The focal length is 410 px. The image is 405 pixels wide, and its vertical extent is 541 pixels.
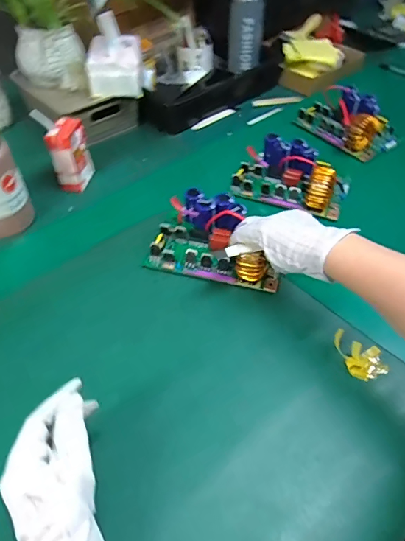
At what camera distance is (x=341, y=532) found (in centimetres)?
37.6

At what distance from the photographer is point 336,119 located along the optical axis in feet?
2.789

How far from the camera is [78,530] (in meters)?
0.306

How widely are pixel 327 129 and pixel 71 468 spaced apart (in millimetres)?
755

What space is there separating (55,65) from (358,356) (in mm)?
731

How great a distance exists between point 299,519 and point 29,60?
0.856 m

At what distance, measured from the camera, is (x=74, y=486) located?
1.041ft

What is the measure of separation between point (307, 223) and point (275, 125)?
449 millimetres

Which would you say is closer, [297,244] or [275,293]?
[297,244]

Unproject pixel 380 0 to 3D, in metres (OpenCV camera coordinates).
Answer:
(0.571, -0.867, 1.313)

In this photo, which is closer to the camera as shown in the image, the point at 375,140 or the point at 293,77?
the point at 375,140

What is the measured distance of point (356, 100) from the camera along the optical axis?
82.6 cm

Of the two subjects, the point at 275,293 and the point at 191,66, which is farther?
the point at 191,66

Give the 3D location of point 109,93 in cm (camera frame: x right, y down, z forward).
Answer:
(-17.4, -33.0, 76.5)

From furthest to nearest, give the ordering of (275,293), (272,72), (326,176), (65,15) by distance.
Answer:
1. (272,72)
2. (65,15)
3. (326,176)
4. (275,293)

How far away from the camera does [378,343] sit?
51.1 cm

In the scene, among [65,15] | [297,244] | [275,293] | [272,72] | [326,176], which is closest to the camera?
[297,244]

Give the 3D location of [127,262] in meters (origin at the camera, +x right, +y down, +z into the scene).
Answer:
(-0.111, -0.012, 0.603)

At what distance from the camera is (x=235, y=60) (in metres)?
0.954

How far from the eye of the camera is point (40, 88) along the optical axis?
82.6 centimetres

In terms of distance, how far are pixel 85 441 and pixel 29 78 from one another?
0.753 meters

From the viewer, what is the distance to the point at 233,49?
0.942 metres

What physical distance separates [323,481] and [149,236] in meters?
0.406
